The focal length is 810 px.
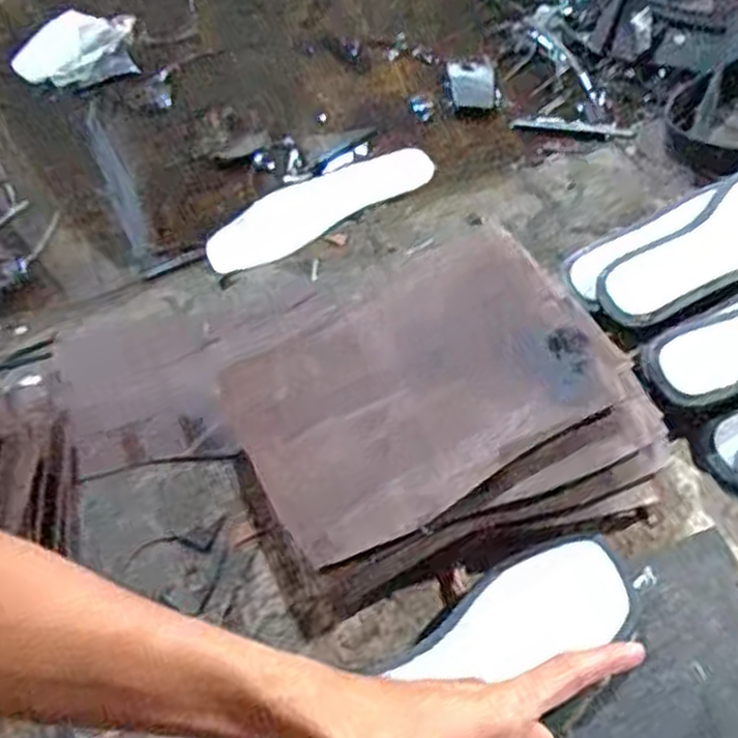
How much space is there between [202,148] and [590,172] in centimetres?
43.4

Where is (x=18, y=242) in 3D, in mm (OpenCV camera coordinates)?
(-364, -134, 865)

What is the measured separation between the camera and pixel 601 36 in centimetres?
88.3

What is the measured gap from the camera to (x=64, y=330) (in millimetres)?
775

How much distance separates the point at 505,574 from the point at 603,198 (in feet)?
1.219

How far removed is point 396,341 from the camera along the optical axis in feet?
1.965

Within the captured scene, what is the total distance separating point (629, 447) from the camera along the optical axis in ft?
1.845

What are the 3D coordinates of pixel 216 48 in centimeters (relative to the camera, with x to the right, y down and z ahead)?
(-18.5, -39.0, 95.9)

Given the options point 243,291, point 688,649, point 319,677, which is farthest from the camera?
point 243,291

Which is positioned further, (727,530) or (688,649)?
(727,530)

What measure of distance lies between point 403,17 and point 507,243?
19.71 inches

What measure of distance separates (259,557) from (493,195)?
41.0 centimetres

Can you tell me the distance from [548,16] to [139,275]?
56.1 cm

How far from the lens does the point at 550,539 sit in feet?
1.877

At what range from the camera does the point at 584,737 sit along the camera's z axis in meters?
0.516

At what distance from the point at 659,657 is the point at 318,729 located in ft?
0.901

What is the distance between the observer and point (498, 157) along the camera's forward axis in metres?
0.833

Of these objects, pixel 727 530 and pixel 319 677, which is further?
pixel 727 530

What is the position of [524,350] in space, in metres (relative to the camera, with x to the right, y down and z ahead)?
(0.115, -0.014, 0.588)

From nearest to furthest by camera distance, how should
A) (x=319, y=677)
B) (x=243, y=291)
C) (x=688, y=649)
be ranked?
(x=319, y=677) → (x=688, y=649) → (x=243, y=291)

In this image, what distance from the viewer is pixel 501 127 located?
0.850m

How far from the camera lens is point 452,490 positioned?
0.555m
